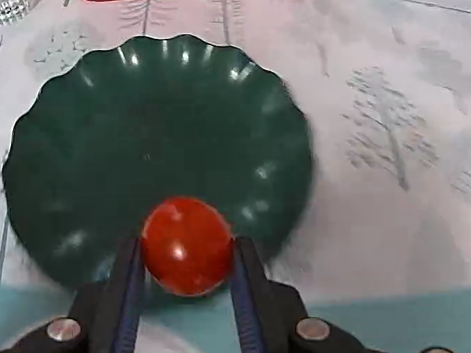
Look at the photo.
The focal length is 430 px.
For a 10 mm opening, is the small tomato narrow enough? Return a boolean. false
